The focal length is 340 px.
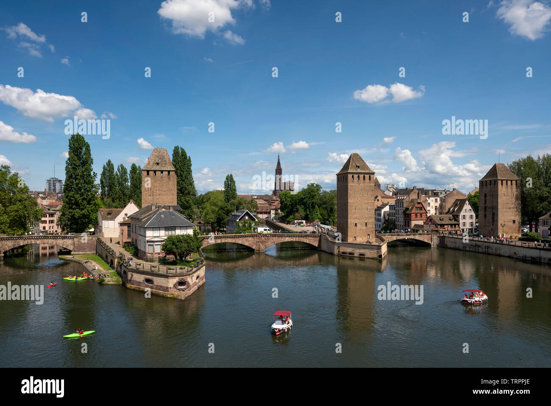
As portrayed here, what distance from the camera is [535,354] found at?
23844 millimetres

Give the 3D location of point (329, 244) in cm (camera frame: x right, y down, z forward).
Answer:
(1093, 847, 6938)

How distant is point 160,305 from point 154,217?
14.1 m

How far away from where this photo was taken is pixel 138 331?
27422 millimetres

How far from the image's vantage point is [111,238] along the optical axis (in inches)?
2562

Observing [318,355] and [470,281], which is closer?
[318,355]

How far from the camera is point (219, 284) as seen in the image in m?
43.2

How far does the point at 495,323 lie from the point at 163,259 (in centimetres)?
3599

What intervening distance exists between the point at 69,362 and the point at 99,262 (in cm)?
3357

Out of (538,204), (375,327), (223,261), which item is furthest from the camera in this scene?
(538,204)

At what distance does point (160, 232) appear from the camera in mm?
43844

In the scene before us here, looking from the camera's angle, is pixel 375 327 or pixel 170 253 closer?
pixel 375 327

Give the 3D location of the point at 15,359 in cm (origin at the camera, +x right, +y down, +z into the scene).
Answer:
(-1732, 1043, 2262)

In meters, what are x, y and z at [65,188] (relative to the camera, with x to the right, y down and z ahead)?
(-38.93, -2.68, 63.19)

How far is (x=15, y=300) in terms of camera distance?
35.5 metres

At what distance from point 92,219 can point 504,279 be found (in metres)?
69.3

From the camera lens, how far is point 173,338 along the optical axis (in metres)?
26.1

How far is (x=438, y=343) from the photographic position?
25.6 meters

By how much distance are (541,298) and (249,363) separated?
33.5 metres

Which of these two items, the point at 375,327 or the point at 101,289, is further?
the point at 101,289

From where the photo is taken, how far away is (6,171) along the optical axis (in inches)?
2483

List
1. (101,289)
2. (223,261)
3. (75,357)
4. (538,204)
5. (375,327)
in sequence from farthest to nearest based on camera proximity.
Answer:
(538,204) → (223,261) → (101,289) → (375,327) → (75,357)
